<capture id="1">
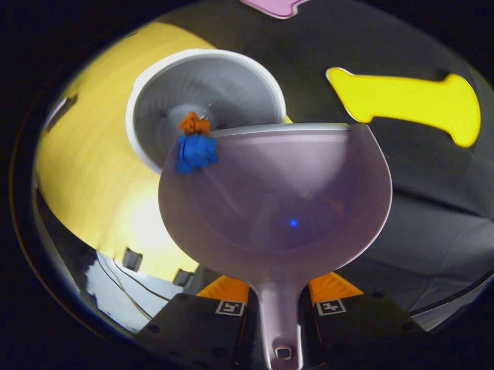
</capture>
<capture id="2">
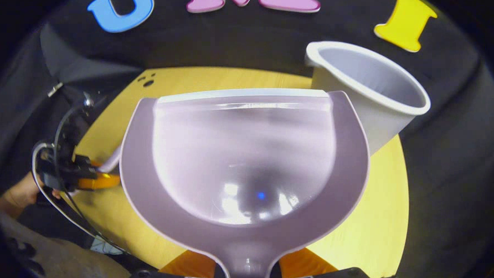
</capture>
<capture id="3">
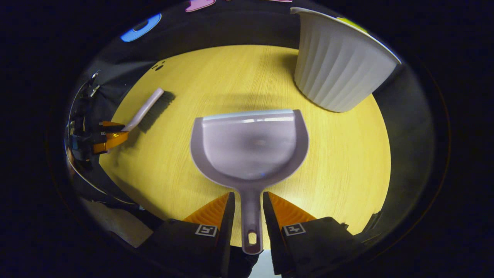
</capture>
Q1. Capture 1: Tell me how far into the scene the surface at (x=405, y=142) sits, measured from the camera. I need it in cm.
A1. The camera is 25.3 cm from the surface at (x=405, y=142).

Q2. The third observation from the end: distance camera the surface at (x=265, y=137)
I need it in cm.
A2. It's 15.8 cm away.

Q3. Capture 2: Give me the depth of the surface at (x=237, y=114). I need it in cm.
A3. 16.5 cm from the camera.

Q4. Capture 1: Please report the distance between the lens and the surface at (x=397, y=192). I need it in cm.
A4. 35.6 cm or so.

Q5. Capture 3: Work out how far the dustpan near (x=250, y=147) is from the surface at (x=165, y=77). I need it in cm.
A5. Estimated: 39.8 cm.

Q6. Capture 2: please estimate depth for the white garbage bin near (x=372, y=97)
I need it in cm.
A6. I'd estimate 17.8 cm.

